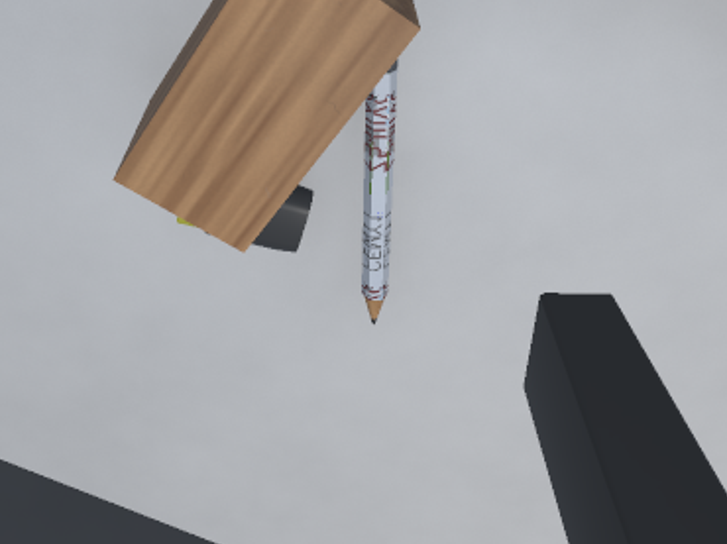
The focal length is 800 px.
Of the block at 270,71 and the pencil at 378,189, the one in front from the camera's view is the block.
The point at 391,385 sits 13.0 in from the camera.
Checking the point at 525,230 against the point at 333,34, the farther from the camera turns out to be the point at 525,230.
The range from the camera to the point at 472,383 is 13.0 in.
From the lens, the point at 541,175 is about 10.8 in away.
